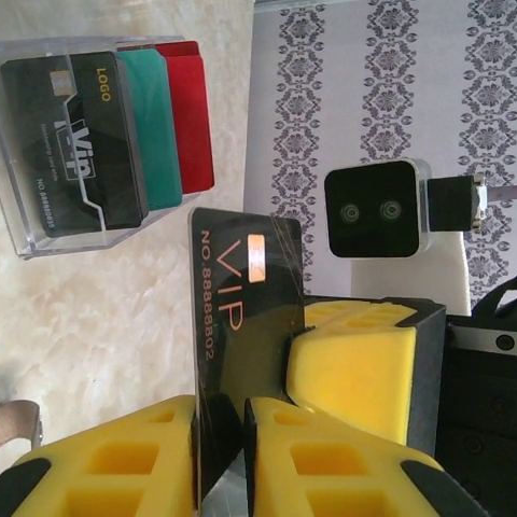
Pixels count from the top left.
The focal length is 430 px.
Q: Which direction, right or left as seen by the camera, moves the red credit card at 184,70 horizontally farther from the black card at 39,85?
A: right
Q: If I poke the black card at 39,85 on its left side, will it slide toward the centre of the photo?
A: yes
